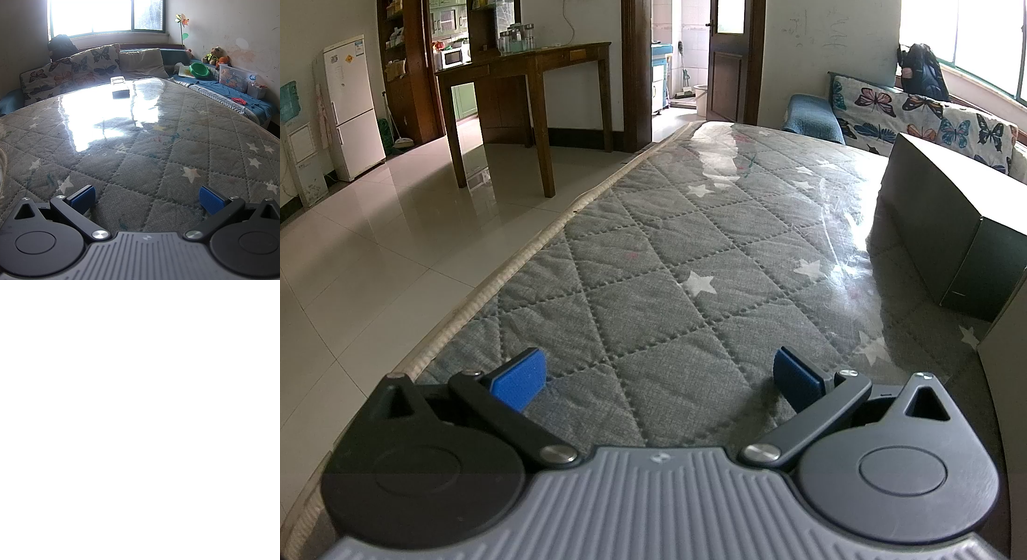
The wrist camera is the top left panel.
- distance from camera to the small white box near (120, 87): 431 millimeters
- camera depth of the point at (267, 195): 136 millimeters
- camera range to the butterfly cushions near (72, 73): 1506 millimeters
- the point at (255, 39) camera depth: 1258 millimeters
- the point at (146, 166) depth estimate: 189 millimeters
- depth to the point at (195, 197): 148 millimeters
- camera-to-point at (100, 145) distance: 229 millimeters
